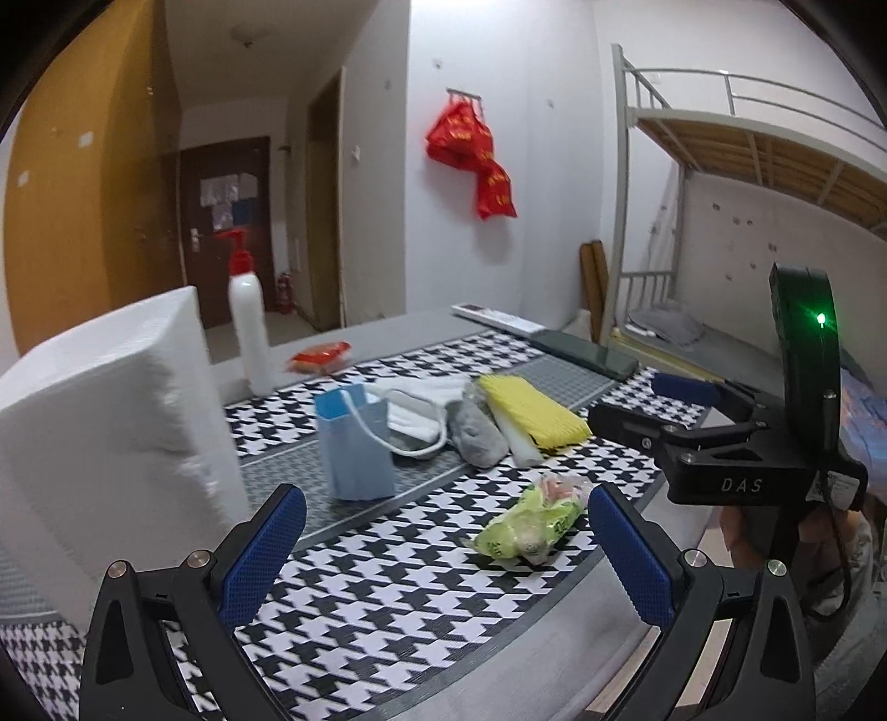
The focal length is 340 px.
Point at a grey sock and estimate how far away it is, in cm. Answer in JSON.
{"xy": [477, 436], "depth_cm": 26.8}
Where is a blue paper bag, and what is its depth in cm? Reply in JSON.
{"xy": [354, 444], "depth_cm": 19.5}
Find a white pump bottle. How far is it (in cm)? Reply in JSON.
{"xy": [249, 328], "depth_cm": 32.8}
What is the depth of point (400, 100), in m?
1.077
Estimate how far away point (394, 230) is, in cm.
139.7
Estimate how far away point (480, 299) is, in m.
1.718
